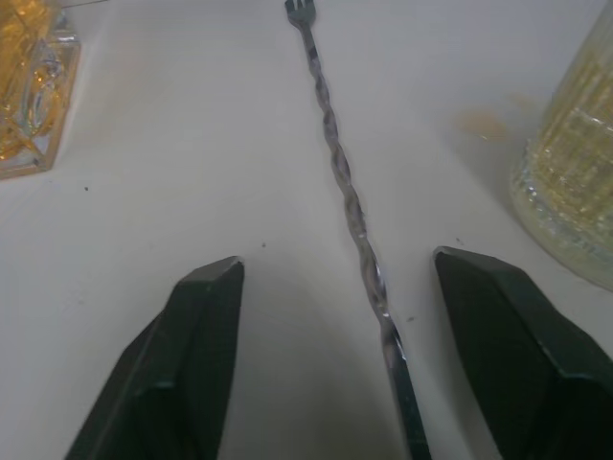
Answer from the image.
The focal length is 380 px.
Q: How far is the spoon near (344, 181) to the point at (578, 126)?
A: 6.3 cm
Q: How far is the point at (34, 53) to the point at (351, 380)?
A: 15.4 cm
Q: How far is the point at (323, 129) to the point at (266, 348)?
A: 7.8 cm
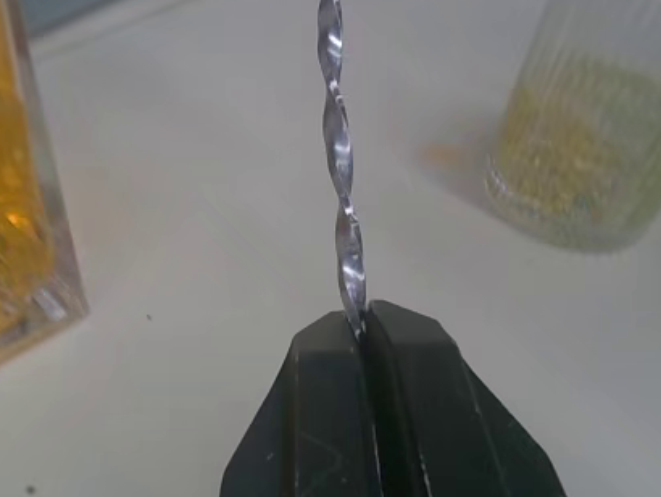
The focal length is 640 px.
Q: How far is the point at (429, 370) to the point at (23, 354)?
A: 12.7 cm
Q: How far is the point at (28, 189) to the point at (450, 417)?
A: 12.5 cm
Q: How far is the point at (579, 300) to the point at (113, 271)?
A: 14.3 cm
